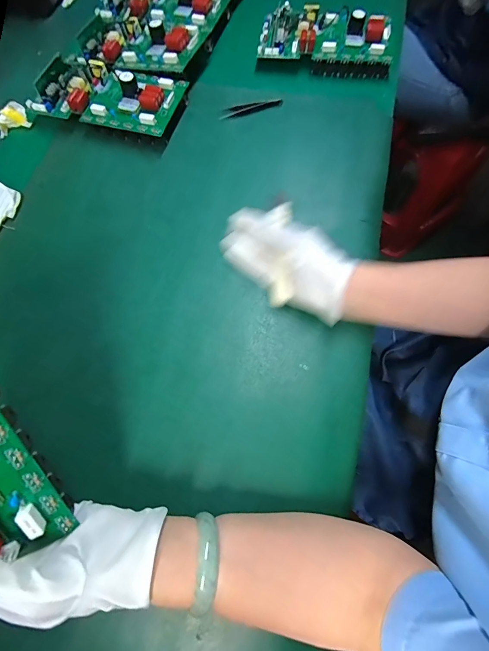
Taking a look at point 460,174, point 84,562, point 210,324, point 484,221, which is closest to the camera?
point 84,562

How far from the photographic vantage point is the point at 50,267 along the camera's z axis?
42.0 cm

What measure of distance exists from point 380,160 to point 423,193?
2.407 feet

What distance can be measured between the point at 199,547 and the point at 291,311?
0.256 m

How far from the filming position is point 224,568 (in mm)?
244

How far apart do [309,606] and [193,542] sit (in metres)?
0.099

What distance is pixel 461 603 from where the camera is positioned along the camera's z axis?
8.72 inches

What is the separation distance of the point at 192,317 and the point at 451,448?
12.10 inches

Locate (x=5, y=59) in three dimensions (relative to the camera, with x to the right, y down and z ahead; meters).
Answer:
(-0.435, -0.485, 0.576)

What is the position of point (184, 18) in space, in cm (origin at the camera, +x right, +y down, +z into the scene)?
(-10.4, -53.6, 55.3)

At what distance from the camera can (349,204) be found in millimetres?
459

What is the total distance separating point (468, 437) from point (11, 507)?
380 millimetres

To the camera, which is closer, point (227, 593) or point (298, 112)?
point (227, 593)

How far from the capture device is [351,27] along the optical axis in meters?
0.529

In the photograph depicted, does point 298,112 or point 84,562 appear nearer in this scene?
point 84,562

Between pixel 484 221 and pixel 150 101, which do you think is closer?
pixel 150 101

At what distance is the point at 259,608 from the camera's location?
9.52 inches

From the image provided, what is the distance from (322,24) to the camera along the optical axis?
0.549 metres

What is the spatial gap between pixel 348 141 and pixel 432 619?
22.50 inches

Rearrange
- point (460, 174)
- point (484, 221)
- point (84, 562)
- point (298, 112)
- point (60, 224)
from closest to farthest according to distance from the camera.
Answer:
point (84, 562)
point (60, 224)
point (298, 112)
point (460, 174)
point (484, 221)

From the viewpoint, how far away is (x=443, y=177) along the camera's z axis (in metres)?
1.002

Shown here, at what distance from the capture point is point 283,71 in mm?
551

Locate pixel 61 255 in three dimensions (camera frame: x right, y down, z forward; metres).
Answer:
(-0.247, -0.095, 0.427)
